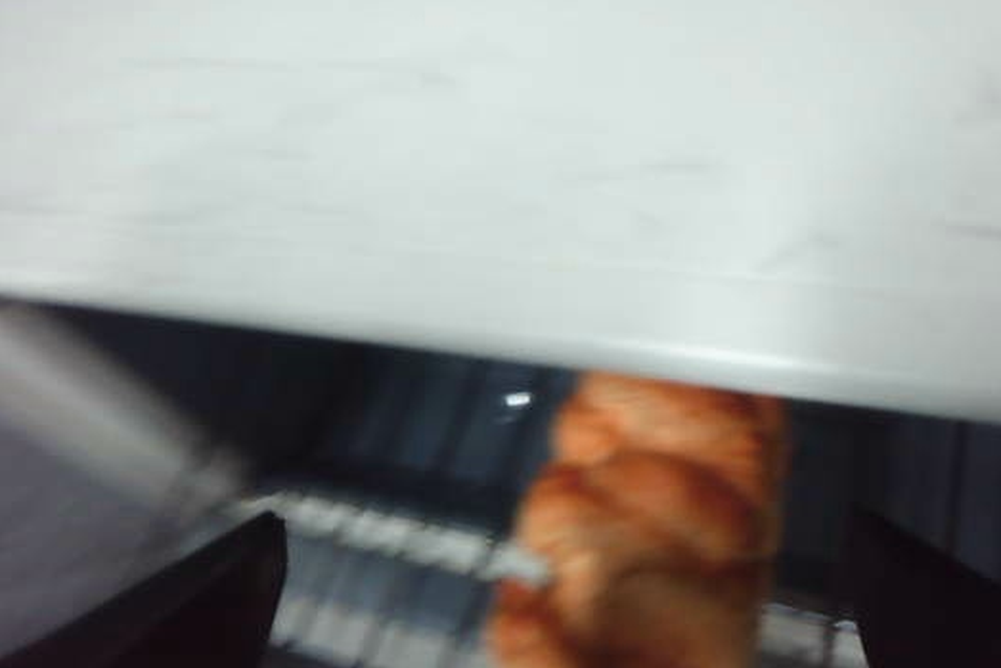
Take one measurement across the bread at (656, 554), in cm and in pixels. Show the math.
Actual span: about 5.6 cm
Opposite edges: (515, 523), (771, 580)
Span in the image = sqrt((771 - 515)^2 + (580 - 523)^2) = 262 px
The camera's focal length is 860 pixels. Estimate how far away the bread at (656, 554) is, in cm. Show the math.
Distance from the camera = focal length * actual span / span in the image = 860 * 5.6 / 262 = 18.4 cm
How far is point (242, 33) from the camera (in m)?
0.18
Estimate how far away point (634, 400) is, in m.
0.19
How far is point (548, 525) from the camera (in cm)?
18.2
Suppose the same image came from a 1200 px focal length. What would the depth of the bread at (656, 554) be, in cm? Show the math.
Distance from the camera = focal length * actual span / span in the image = 1200 * 5.6 / 262 = 25.6 cm
